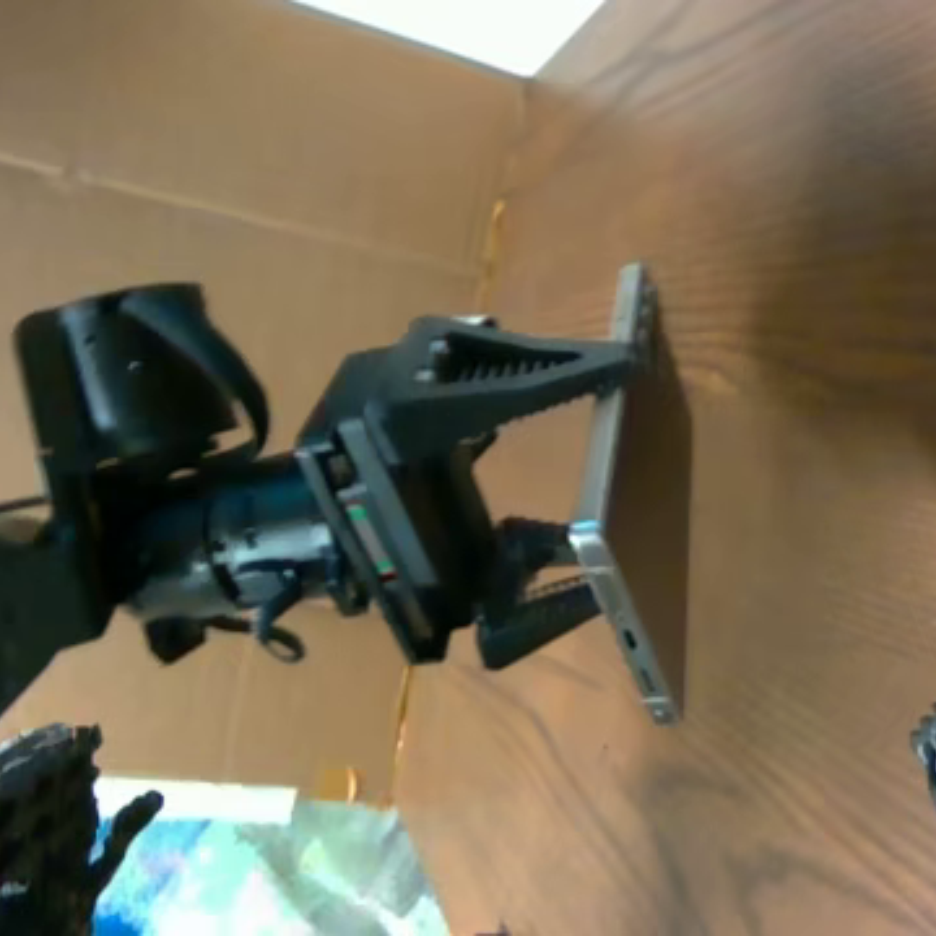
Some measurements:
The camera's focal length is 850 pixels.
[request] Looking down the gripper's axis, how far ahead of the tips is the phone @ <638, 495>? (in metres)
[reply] 0.149 m
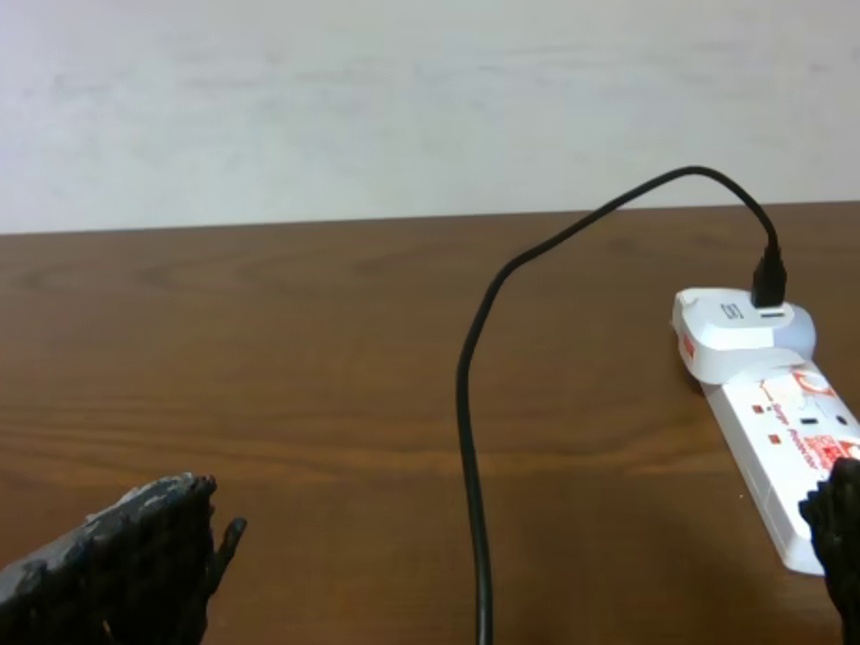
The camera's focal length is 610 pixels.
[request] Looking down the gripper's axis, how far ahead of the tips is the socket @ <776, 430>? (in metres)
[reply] 0.182 m
